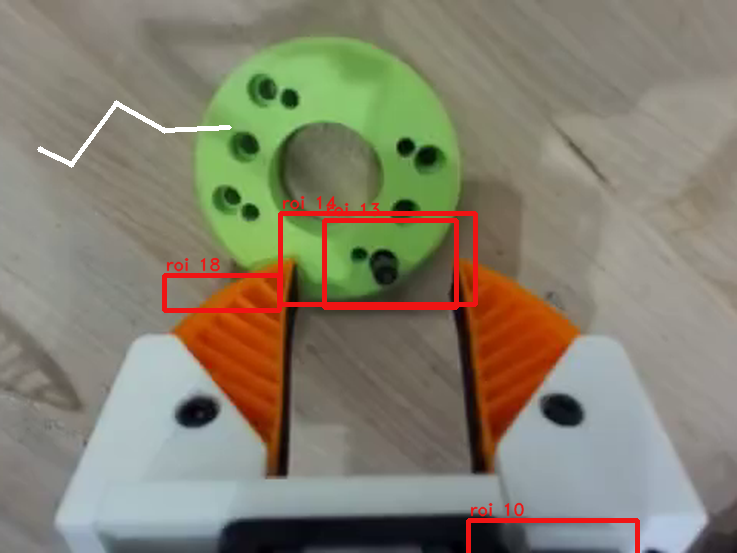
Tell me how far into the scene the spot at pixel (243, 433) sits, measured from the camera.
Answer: around 13.5 cm
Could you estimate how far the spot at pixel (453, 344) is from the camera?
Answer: around 22.6 cm
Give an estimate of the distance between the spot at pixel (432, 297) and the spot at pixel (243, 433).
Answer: around 10.5 cm
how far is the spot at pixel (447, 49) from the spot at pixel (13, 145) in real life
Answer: around 16.0 cm
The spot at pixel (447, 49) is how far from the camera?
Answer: around 18.8 cm
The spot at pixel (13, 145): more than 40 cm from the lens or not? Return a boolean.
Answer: false
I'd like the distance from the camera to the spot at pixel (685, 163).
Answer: around 20.0 cm
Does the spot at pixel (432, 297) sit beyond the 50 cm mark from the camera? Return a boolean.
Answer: false
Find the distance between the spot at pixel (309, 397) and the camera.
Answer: around 23.7 cm
